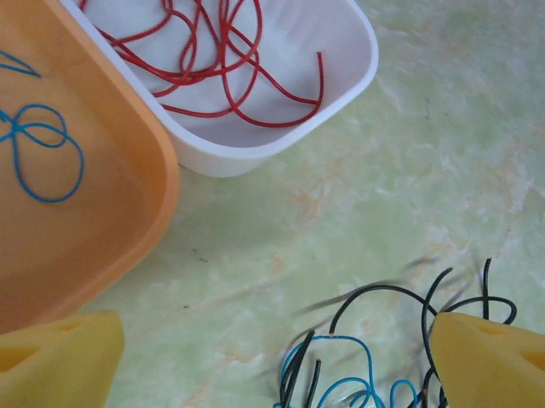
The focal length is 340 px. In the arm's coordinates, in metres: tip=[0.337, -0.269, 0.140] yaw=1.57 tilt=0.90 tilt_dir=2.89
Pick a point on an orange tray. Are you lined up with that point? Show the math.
Orange tray: pixel (65, 250)
Where the gripper would land if lowered straight down: (215, 316)
Gap right in the picture ~ -0.089 m
Gap up in the picture ~ 0.033 m
Picture right, in the arm's axes = (cos(yaw), sin(yaw)) = (cos(1.57), sin(1.57)) = (0.001, 1.000)
Picture up, in the arm's axes = (-sin(yaw), cos(yaw)) = (-1.000, 0.001)
Move = gap right * picture right + gap up * picture up = -0.089 * (0.001, 1.000) + 0.033 * (-1.000, 0.001) = (-0.033, -0.089) m
New position = tip + move = (0.337, -0.269) + (-0.033, -0.089) = (0.304, -0.358) m
Distance to move = sqrt((-0.033)**2 + (-0.089)**2) = 0.095 m
Lined up (within 0.02 m)? 0.095 >= 0.02, so no
